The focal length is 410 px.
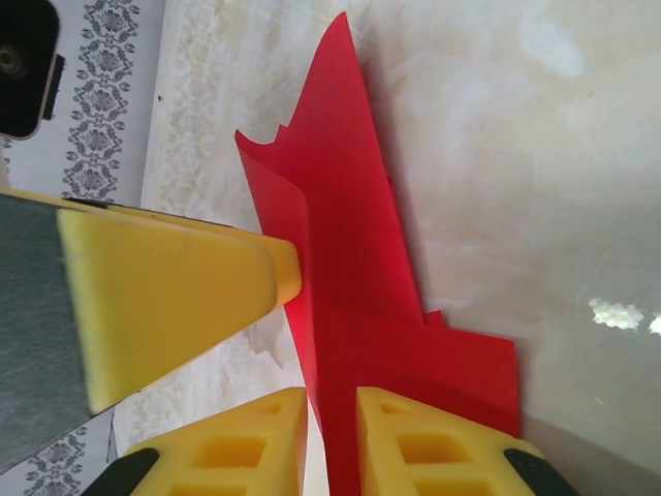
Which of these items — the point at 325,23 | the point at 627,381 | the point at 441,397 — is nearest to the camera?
the point at 627,381

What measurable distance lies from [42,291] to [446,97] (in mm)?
96

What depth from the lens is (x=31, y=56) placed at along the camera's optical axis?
4.19 inches

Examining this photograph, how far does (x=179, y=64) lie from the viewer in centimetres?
44.2

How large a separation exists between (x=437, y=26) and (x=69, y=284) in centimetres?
10.6

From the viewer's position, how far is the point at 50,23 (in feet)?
0.353

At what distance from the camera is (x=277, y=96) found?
0.644ft

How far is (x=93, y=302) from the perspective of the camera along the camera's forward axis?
0.214ft

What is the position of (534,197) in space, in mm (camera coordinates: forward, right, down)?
(81, 41, -11)

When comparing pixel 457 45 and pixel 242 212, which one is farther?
pixel 242 212

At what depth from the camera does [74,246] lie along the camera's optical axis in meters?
0.064

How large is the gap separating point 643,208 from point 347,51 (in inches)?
3.81

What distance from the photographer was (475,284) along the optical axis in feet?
0.297

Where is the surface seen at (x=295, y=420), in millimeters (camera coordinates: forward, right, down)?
(74, -6, 30)

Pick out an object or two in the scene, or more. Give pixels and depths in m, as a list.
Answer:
- paper [351, 258]: 0.118 m

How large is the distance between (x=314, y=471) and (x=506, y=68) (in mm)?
131

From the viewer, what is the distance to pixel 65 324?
0.205 ft

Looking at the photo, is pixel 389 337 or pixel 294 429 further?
pixel 389 337
